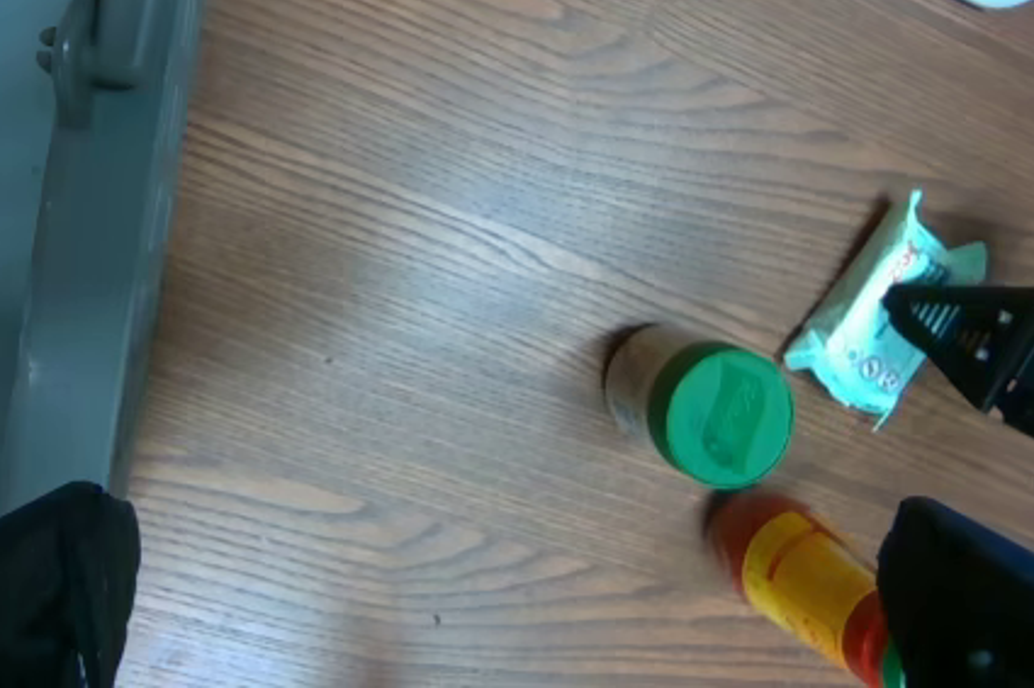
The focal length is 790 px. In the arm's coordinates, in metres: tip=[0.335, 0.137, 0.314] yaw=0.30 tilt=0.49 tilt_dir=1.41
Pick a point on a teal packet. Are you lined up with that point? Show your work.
Teal packet: at (852, 348)
Going straight down, the gripper lands at: (356, 301)
Error right in the picture: about 0.274 m
Error up in the picture: about -0.028 m
Picture right, in the arm's axes = (cos(yaw), sin(yaw)) = (cos(0.30), sin(0.30)) = (0.955, 0.296)
Picture up, in the arm's axes = (-sin(yaw), cos(yaw)) = (-0.296, 0.955)
Move = error right * picture right + error up * picture up = 0.274 * (0.955, 0.296) + (-0.028) * (-0.296, 0.955) = (0.270, 0.054) m
Target = tip + move = (0.335, 0.137) + (0.270, 0.054) = (0.605, 0.191) m
Distance to move = sqrt(0.270^2 + 0.054^2) = 0.275 m
Lined up (within 0.02 m)? 0.275 >= 0.02, so no
